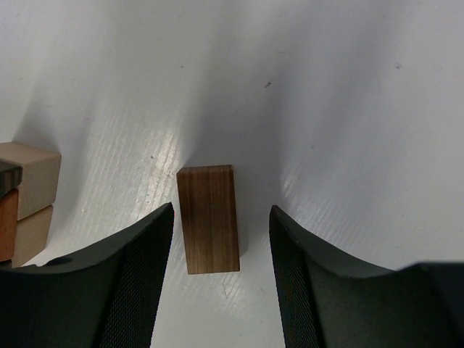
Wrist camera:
Lining my fingers up with the tan block at 32,228 takes a sideways move of 0.101 m to the left.
In the left-right direction, the brown block at 206,192 is displaced from the claw by 0.007 m to the left.
Only counting the approach direction, the brown block at 206,192 is forward of the fingertip plane by 0.007 m.
